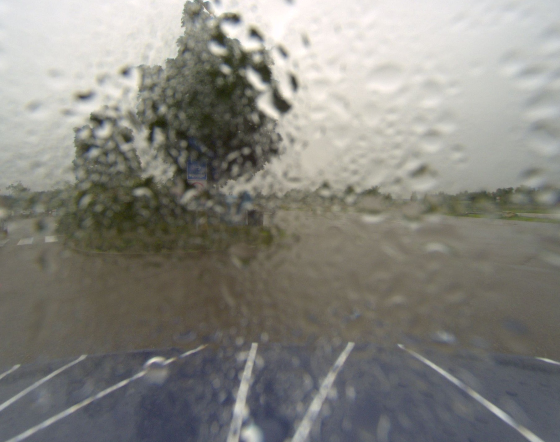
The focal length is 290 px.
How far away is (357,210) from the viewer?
4479 cm

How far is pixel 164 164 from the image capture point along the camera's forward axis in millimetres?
8294

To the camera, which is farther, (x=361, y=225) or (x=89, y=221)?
(x=361, y=225)

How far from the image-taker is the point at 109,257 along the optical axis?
7.25 metres

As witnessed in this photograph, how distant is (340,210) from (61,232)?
4013 centimetres

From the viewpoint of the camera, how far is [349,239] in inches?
453

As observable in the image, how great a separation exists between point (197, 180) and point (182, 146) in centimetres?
105

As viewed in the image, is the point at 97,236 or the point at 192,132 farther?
the point at 97,236

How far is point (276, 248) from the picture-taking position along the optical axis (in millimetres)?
8739

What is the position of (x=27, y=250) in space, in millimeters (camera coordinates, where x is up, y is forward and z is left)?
(-1011, 9007, 8539)

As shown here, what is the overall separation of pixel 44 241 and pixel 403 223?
66.4ft

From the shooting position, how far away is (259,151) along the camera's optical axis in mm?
8644

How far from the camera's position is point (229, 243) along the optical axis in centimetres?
833

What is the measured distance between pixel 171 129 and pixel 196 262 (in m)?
3.70

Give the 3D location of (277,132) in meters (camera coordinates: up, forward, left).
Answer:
(2.95, 9.34, 0.10)

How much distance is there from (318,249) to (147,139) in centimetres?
685

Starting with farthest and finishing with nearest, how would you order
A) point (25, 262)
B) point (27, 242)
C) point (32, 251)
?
point (27, 242) → point (32, 251) → point (25, 262)

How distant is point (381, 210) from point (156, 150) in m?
40.3

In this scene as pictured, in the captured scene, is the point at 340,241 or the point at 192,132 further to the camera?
the point at 340,241

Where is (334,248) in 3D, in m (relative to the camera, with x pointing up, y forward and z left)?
(-0.85, 9.32, -1.68)

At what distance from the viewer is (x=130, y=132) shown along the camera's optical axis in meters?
16.1

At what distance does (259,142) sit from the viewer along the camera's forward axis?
28.0 ft

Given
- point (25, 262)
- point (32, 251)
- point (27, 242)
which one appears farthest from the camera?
point (27, 242)
